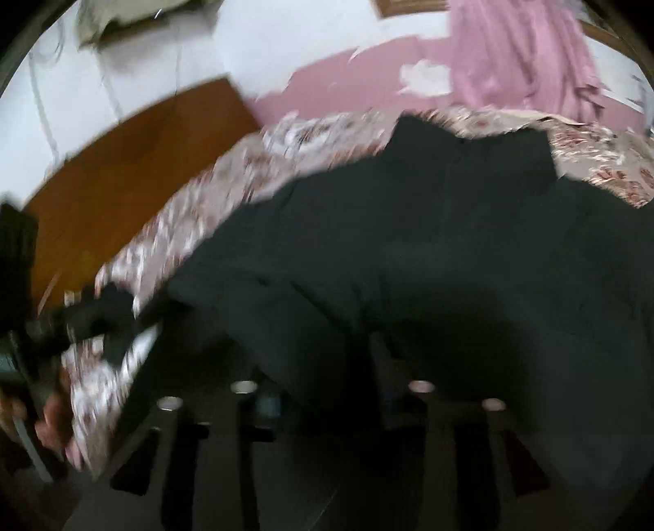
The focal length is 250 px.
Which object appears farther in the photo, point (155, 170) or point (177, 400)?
point (155, 170)

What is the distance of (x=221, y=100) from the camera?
3.290 feet

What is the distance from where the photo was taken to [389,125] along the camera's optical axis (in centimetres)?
65.4

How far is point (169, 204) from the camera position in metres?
0.865

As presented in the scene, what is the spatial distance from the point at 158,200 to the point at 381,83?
43.17 inches

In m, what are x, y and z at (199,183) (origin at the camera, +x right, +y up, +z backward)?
(-0.553, 0.399, -0.933)

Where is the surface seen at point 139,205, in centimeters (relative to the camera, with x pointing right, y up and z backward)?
(-78.4, 29.7, -80.4)

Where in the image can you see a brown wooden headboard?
(122,163)

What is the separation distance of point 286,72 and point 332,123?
0.542 metres

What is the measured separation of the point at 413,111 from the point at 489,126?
471mm

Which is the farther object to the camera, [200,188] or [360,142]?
[200,188]

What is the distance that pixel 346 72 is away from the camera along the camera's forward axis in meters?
0.871

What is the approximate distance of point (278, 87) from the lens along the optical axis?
105.5 cm

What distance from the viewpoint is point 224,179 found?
2.994ft

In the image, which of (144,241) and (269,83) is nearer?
(144,241)

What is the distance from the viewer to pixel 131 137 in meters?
0.700

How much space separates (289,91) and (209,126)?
0.452 m

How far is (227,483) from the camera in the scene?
0.132 feet
